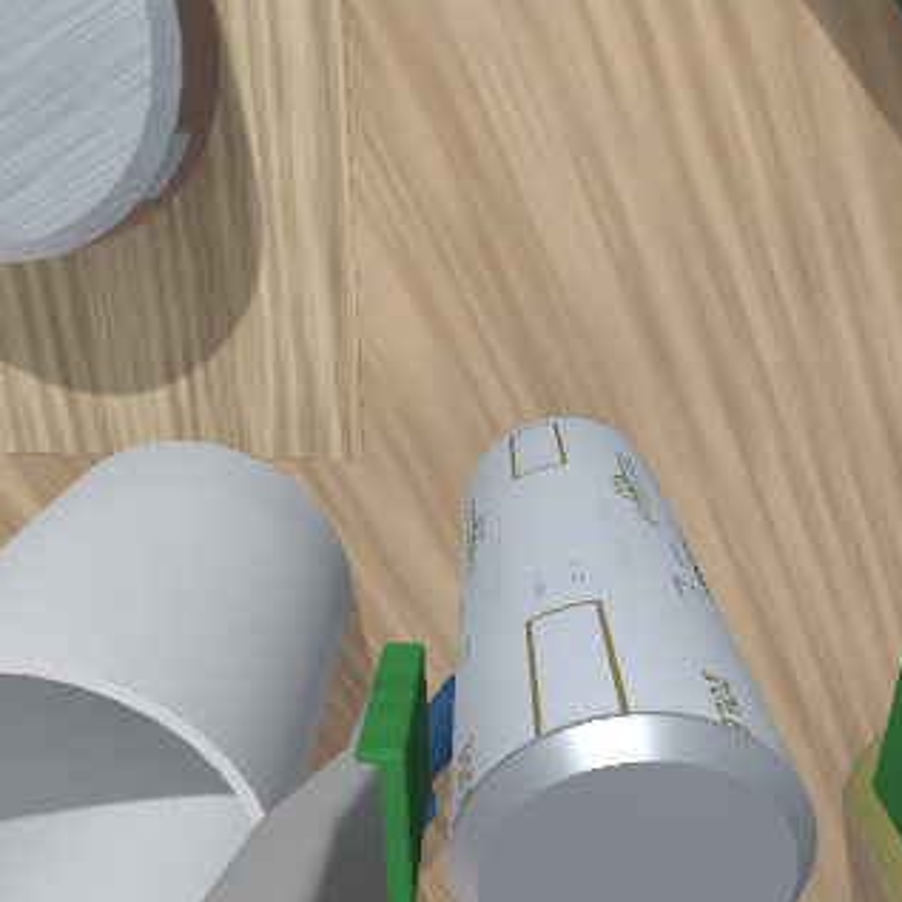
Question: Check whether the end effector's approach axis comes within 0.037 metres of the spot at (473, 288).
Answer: No

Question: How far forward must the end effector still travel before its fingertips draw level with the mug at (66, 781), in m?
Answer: 0.061 metres

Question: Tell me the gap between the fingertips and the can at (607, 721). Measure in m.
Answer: 0.024 metres

